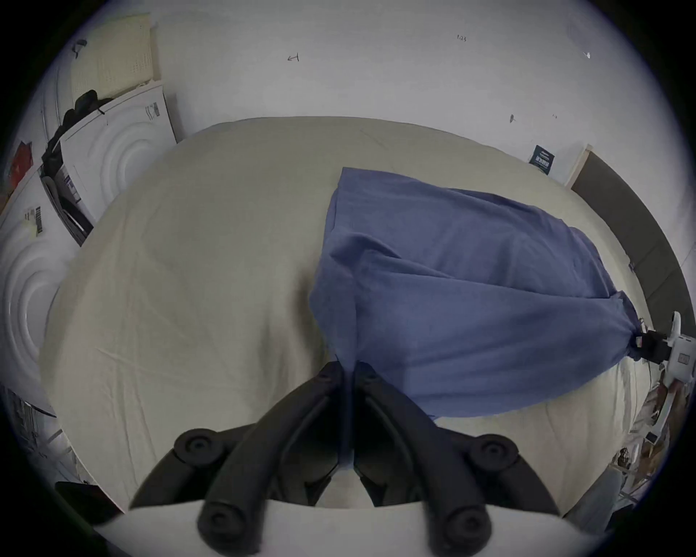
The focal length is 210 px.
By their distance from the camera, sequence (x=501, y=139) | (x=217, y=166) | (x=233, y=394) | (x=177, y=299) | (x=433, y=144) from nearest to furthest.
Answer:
(x=233, y=394)
(x=177, y=299)
(x=217, y=166)
(x=433, y=144)
(x=501, y=139)

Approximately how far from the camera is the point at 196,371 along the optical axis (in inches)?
5.65

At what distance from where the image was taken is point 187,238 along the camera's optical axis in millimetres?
225

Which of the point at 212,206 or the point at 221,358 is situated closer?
the point at 221,358

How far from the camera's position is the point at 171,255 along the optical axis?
0.208 metres

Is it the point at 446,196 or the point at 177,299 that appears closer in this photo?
the point at 177,299

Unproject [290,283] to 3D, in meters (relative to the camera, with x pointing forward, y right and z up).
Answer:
(0.195, -0.057, -0.004)

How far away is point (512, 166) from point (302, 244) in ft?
2.685

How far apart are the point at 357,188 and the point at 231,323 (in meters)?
0.229

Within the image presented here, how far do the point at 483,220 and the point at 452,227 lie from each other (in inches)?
2.52

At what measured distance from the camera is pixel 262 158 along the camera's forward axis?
1.188 ft

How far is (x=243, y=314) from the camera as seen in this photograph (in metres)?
0.176

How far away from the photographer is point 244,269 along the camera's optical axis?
20.3 cm

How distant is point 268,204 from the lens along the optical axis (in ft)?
0.867

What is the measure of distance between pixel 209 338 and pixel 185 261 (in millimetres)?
115

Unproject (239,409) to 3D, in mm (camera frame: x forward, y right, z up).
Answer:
(132, -90, -107)

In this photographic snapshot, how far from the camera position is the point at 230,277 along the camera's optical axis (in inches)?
7.72

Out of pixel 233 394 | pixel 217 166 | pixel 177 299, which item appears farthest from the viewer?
pixel 217 166

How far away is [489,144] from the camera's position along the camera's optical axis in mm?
687

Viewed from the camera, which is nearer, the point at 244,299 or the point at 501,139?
the point at 244,299

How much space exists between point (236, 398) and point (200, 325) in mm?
80

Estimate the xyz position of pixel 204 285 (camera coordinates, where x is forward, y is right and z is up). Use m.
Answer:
(0.189, -0.157, -0.006)

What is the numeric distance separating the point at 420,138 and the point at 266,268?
613 mm
